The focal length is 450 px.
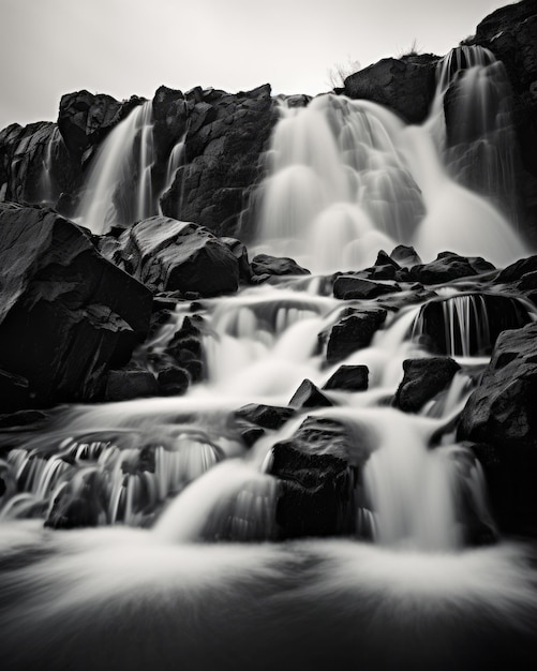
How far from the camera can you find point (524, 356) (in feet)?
15.4

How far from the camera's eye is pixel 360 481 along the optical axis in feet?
14.5

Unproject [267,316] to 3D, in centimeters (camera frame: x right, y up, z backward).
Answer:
(-3, 46, -1112)

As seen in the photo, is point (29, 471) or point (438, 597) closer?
point (438, 597)

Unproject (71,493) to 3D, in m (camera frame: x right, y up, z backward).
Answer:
(-2.15, -1.73, -4.90)

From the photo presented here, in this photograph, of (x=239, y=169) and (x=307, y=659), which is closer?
(x=307, y=659)

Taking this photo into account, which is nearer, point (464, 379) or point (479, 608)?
point (479, 608)

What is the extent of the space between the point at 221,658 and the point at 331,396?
457 cm

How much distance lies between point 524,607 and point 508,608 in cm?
11

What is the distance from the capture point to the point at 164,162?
23.9 meters

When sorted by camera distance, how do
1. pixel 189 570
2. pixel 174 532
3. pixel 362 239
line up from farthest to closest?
pixel 362 239, pixel 174 532, pixel 189 570

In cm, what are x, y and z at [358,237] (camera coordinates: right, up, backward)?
(361, 393, -1800)

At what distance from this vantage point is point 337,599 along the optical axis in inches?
128

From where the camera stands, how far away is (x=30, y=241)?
26.3ft

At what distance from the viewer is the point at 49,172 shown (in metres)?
30.0

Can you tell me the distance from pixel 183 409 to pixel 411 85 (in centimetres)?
2299

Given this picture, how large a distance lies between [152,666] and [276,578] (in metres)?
1.25

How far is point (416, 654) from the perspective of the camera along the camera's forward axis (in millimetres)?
2586

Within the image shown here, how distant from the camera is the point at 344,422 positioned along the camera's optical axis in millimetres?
5309

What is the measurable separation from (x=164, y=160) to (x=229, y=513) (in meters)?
23.0

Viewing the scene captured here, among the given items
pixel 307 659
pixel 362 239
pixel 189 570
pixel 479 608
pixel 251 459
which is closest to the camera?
pixel 307 659

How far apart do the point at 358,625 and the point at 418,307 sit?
696 cm

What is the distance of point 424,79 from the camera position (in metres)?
22.9
